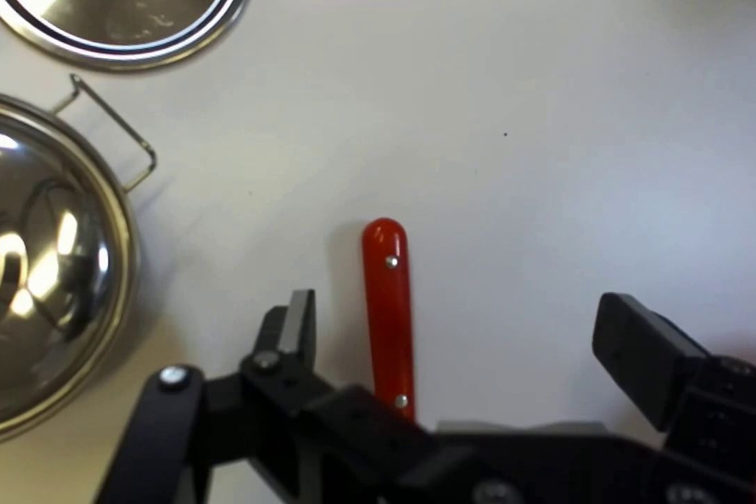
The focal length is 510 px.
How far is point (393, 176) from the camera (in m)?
0.21
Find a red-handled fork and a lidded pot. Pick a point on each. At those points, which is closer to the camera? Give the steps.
Red-handled fork: at (388, 309), depth ≈ 19.6 cm
Lidded pot: at (14, 273), depth ≈ 14.9 cm
Comparison: 14.9 < 19.6
Answer: lidded pot
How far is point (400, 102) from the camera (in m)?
0.21
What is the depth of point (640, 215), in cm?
22.9
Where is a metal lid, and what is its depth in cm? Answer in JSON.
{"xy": [119, 35], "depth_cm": 19.4}
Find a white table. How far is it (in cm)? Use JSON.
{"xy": [503, 211], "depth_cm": 21.7}
